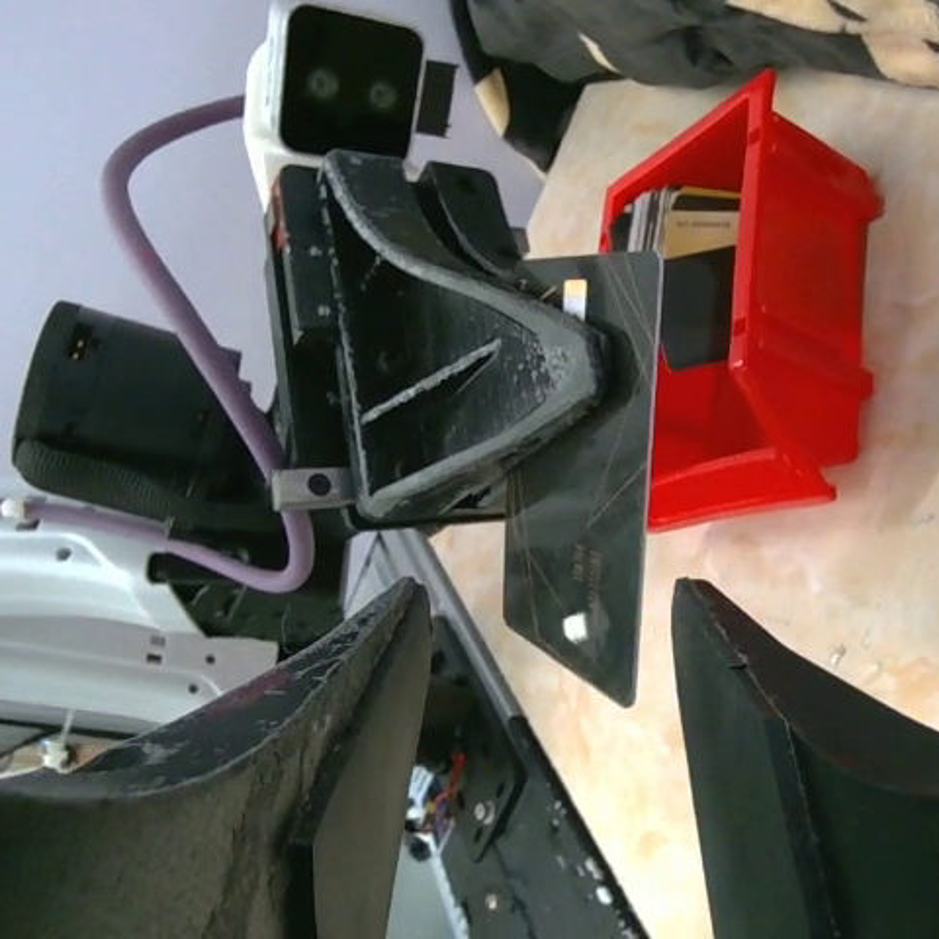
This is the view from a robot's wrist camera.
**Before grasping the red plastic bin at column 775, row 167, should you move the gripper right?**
Yes.

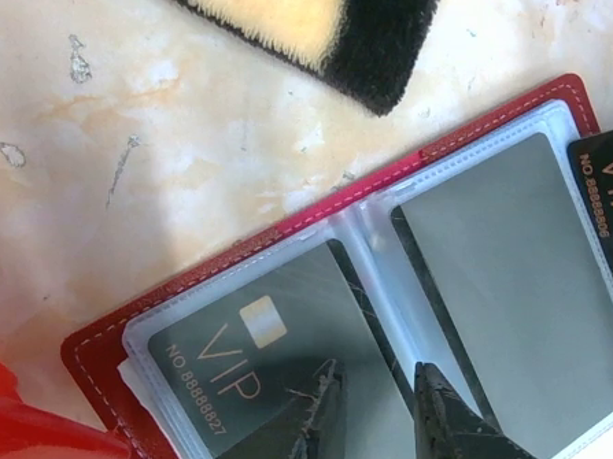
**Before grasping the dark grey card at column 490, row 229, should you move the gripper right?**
Yes.

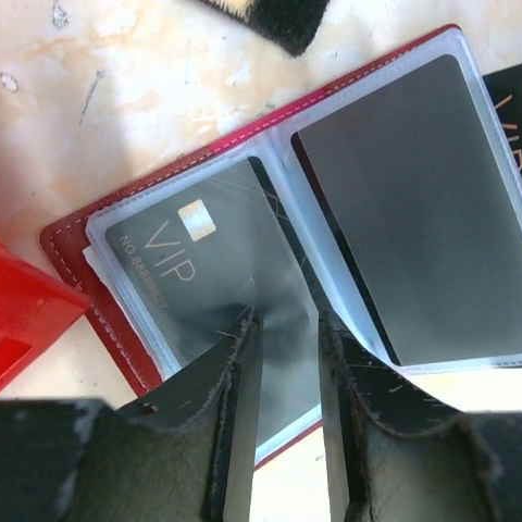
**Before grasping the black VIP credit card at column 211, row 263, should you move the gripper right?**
No.

